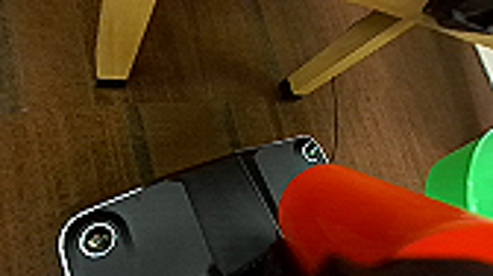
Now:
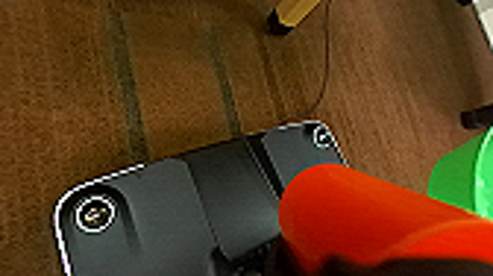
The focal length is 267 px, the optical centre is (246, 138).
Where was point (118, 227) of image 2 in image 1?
[120, 249]
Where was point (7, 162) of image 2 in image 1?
[7, 186]
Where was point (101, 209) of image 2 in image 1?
[103, 236]
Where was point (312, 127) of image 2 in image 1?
[303, 142]
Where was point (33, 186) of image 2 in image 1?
[34, 208]
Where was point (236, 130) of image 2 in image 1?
[229, 142]
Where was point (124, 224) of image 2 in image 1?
[125, 246]
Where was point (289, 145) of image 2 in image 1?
[279, 160]
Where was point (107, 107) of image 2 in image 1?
[102, 126]
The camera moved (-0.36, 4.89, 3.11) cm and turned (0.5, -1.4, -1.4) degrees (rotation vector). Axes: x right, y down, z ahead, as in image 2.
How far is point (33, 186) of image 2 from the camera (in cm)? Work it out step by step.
In image 1: (34, 208)
Lens distortion: small
With the camera's turn undone = (34, 208) rotated by (-0.5, 1.4, 1.4) degrees = (42, 204)
Parallax in y = 204 - 186 = 18 px
Pixels from centre = 204 - 138 = 66 px
Depth = (focal length * move down - pixels from centre * move ahead) / parallax = (267 * 4.89 - 66 * 3.11) / 18 = (1305.63 - 205.26) / 18 = 1100.37 / 18 = 61.1 cm
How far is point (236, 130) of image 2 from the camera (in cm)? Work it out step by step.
In image 1: (229, 142)
Lens distortion: small
With the camera's turn undone = (229, 142) rotated by (-0.5, 1.4, 1.4) degrees = (235, 144)
Parallax in y = 144 - 130 = 14 px
Pixels from centre = 144 - 138 = 6 px
Depth = (focal length * move down - pixels from centre * move ahead) / parallax = (267 * 4.89 - 6 * 3.11) / 14 = (1305.63 - 18.66) / 14 = 1286.97 / 14 = 91.9 cm
